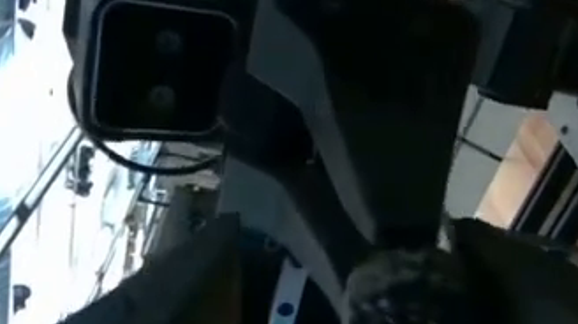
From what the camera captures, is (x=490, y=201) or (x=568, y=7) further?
(x=490, y=201)

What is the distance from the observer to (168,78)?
178mm

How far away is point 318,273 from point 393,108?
3.9cm

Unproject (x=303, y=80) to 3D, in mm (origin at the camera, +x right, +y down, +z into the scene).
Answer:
(4, -19, 134)

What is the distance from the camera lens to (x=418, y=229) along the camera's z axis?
0.098 m

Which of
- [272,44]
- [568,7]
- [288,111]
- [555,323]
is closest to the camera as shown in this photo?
[555,323]

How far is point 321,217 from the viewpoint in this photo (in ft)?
0.432

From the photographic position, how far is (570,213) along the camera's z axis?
496 millimetres

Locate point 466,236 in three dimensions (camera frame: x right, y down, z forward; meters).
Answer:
(0.031, 0.013, 0.100)

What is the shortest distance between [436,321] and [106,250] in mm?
5254

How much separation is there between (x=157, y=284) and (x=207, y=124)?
0.114 m

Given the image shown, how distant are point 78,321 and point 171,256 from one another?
0.069 ft

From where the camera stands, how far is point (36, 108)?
4299 mm

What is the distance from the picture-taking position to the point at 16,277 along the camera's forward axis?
13.673 feet

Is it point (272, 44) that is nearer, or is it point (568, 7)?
point (272, 44)

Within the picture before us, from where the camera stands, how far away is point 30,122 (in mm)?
4277

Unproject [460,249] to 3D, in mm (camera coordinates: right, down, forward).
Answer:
(30, 15, 100)

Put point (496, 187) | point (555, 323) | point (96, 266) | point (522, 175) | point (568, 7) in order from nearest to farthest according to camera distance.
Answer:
point (555, 323) → point (568, 7) → point (522, 175) → point (496, 187) → point (96, 266)

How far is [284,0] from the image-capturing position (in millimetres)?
137

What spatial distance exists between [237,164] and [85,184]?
4.893m

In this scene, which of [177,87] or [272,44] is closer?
[272,44]

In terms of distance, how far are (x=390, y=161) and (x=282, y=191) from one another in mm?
42

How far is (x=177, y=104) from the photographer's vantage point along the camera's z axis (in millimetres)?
182
